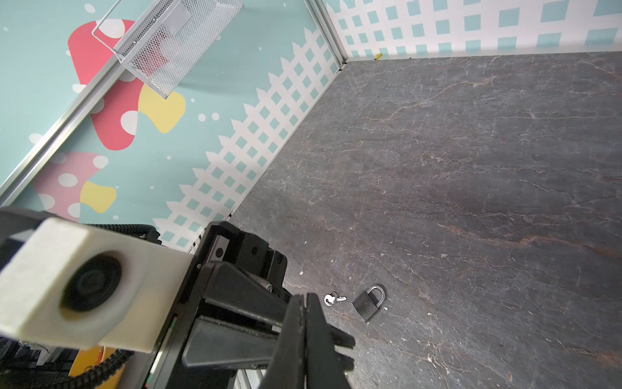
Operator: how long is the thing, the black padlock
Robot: 2.1 inches
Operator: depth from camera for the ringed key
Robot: 14.7 inches
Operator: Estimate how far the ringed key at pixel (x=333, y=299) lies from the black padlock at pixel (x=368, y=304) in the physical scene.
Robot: 2.6 inches
